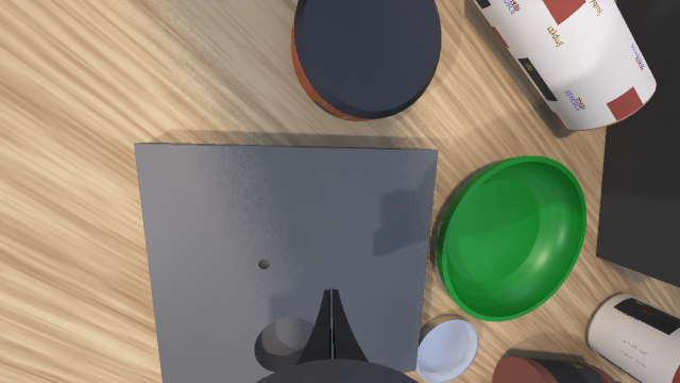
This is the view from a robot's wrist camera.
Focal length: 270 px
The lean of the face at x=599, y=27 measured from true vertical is 77°.
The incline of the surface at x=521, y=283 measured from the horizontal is 42°.
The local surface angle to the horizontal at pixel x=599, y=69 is 34°.
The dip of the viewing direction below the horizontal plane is 72°.
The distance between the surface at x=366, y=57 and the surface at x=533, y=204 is 8 in.
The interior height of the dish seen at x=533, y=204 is 1 in.
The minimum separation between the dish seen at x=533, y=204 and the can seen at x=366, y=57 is 3 in.
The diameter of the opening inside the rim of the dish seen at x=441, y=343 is 2 in.
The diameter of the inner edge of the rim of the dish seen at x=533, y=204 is 5 in.
